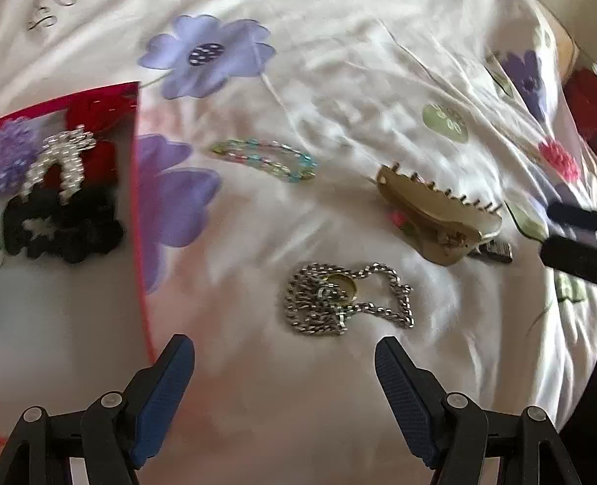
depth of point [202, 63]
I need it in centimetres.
29.3 centimetres or so.
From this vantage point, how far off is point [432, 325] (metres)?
Close to 0.176 metres.
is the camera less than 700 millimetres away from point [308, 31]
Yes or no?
Yes.
